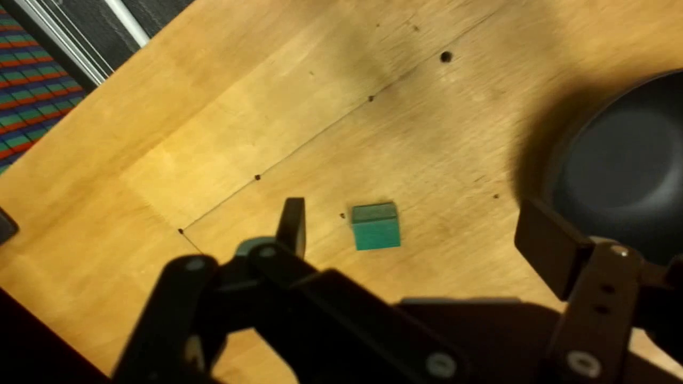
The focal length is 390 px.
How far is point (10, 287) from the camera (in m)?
0.452
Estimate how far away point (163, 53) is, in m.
0.342
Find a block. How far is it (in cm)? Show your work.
Pixel: (375, 226)
Edge pixels: (352, 229), (399, 223)
Span in the image = √((399 - 352)² + (229 - 223)²) = 47 px
True span ≈ 4.3 cm
Distance = focal length · true span / span in the image = 390 · 4.3 / 47 = 35.7 cm
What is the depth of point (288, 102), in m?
0.348
